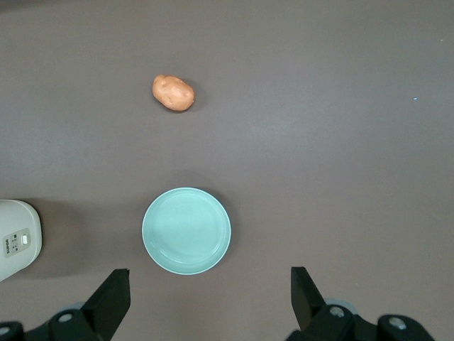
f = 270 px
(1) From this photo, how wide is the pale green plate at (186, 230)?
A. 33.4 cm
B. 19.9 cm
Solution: B. 19.9 cm
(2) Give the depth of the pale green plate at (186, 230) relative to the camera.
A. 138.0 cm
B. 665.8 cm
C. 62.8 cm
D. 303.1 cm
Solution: C. 62.8 cm
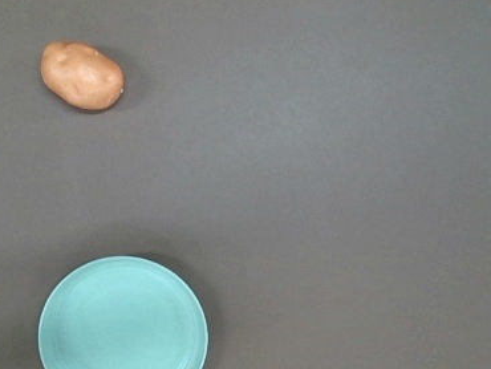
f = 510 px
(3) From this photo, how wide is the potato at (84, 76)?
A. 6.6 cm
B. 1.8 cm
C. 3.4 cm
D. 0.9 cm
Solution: A. 6.6 cm
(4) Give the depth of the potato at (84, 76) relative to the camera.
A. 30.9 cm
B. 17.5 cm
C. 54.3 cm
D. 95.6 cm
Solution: C. 54.3 cm
